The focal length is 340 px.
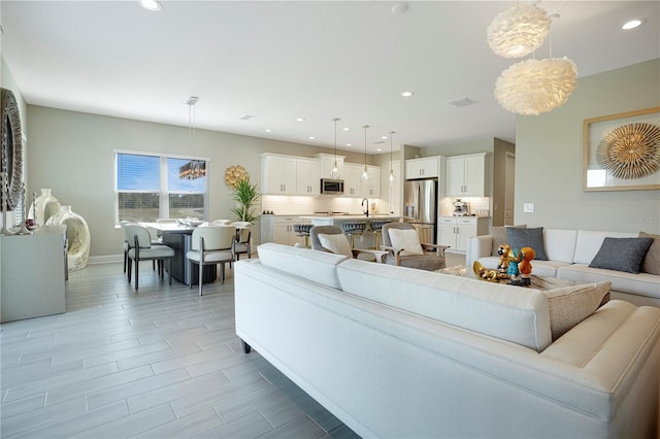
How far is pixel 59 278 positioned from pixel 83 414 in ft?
7.43

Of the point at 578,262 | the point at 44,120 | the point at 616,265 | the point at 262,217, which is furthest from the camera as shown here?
the point at 262,217

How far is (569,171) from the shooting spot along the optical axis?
14.7 feet

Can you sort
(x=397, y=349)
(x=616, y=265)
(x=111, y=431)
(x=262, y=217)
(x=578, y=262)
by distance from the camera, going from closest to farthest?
(x=397, y=349), (x=111, y=431), (x=616, y=265), (x=578, y=262), (x=262, y=217)

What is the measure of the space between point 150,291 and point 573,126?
5993mm

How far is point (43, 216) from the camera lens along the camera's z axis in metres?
5.62

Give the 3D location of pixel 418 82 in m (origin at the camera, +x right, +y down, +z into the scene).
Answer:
(1.18, -1.84, 4.53)

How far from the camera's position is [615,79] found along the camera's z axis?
13.5 feet

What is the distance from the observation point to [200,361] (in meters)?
2.51

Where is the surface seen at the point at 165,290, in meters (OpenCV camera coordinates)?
(-2.22, 0.95, 4.55)

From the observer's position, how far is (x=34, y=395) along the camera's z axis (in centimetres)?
205

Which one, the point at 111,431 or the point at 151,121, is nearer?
the point at 111,431

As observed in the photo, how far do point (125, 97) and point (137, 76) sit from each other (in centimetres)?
110

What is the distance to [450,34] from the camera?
325cm

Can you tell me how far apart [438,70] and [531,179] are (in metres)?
2.13

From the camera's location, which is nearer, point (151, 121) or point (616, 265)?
point (616, 265)

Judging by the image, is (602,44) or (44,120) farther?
(44,120)

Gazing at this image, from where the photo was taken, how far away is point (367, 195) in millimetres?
10328

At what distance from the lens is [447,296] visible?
129cm

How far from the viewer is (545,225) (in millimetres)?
4750

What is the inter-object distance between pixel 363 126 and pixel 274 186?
2.68 metres

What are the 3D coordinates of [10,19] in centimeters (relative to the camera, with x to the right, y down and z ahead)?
(-292, -184, 309)

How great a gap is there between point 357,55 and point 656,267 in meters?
3.62
